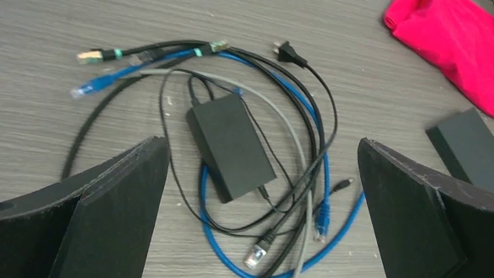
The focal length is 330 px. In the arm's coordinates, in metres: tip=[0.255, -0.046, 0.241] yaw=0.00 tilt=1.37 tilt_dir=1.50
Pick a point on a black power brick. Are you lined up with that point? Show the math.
Black power brick: pixel (231, 149)
Spot straight below the gripper: (195, 218)
Gap right in the image ≈ 0.024 m
Gap up in the image ≈ 0.062 m
Image right, in the arm's axes = (cos(yaw), sin(yaw)) = (cos(0.00), sin(0.00)) = (1.000, 0.000)
Image up, in the arm's axes = (-sin(yaw), cos(yaw)) = (0.000, 1.000)
Move = gap right × image right + gap up × image up = 0.024 × (1.000, 0.000) + 0.062 × (0.000, 1.000) = (0.024, 0.062) m
New position = tip + move = (0.255, -0.046) + (0.024, 0.062) = (0.279, 0.016) m
Distance to move = √(0.024² + 0.062²) = 0.066 m
Lined up (within 0.02 m)? 0.066 ≥ 0.02, so no
